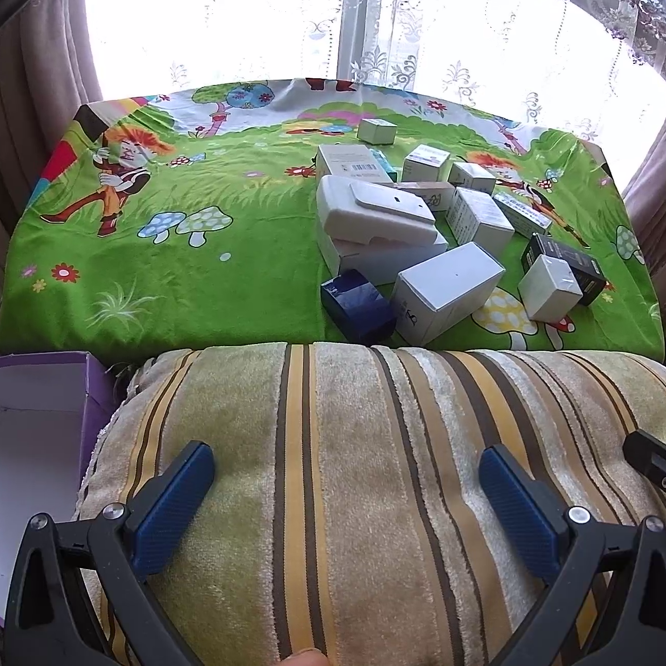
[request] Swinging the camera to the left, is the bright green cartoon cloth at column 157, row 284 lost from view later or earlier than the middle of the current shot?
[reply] Later.
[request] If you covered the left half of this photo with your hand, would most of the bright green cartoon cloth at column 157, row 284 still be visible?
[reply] No.
